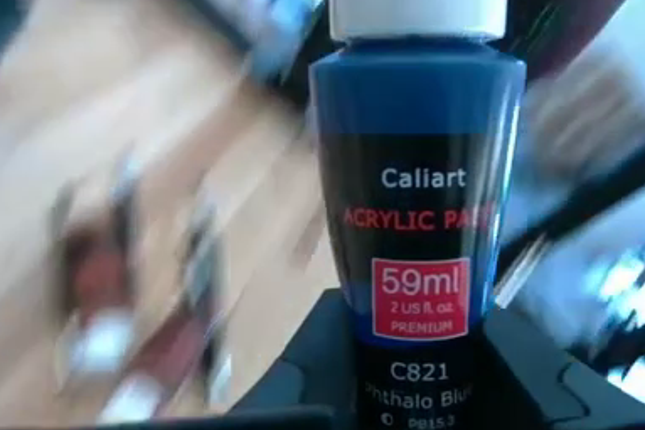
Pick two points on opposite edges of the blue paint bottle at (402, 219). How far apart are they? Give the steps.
Physical size ≈ 2.5 cm
Edges: (329, 219), (501, 219)
Size in pixels = 501 - 329 = 172 px
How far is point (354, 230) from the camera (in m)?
0.078
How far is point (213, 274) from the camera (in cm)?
44.6
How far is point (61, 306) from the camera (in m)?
0.341
